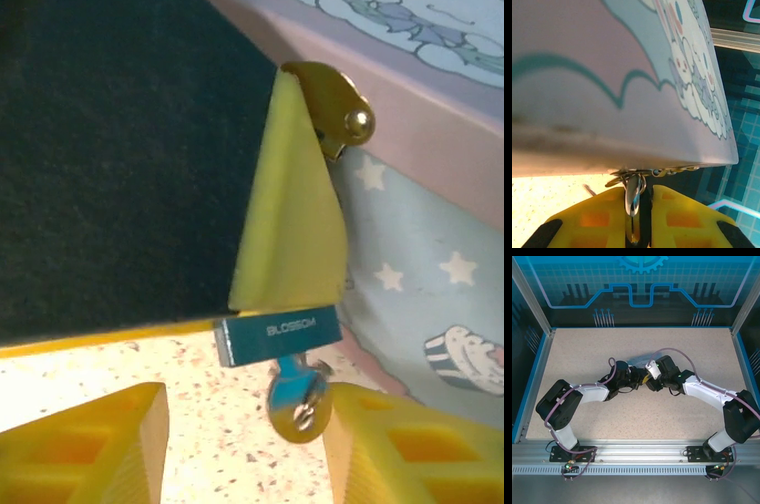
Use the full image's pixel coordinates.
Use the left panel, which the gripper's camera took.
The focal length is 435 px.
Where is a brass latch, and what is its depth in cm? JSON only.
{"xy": [339, 111], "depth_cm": 7.3}
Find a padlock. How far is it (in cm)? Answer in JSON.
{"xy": [278, 339], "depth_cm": 7.7}
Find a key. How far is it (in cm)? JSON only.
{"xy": [299, 398], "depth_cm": 8.5}
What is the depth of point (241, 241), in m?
0.053
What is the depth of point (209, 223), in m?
0.051
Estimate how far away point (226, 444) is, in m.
0.188
